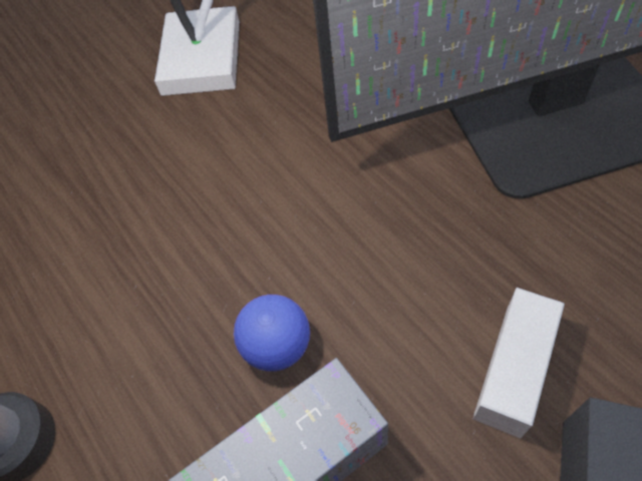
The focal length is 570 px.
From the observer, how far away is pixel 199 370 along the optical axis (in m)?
0.531

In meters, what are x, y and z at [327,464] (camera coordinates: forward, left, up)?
(0.411, -0.005, -0.160)

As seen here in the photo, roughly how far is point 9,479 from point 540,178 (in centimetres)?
56.5

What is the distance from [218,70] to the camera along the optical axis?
701 millimetres

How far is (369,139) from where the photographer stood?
657 mm

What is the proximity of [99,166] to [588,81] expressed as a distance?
554mm

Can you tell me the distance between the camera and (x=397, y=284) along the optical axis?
55.9 centimetres

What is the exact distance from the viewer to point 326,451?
41.5 centimetres

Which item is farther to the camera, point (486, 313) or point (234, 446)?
point (486, 313)

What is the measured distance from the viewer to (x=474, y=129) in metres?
0.638

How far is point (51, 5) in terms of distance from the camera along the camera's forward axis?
2.779ft

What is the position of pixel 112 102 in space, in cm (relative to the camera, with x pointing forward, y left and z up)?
(72.7, 26.3, 17.5)

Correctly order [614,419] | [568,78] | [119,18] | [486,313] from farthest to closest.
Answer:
[119,18] > [568,78] > [486,313] > [614,419]

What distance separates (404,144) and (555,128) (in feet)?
0.536

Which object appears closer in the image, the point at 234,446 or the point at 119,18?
the point at 234,446

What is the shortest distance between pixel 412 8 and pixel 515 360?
293 mm

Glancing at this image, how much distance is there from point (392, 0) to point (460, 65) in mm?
111

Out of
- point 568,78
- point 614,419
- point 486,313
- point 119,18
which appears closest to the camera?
point 614,419

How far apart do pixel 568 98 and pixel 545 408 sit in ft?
1.112

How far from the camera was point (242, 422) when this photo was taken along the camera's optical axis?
19.78 inches

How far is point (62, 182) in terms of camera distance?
66.5 centimetres

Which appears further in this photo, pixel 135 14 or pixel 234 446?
pixel 135 14

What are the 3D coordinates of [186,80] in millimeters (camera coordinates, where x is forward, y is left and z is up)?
(705, 165, 196)
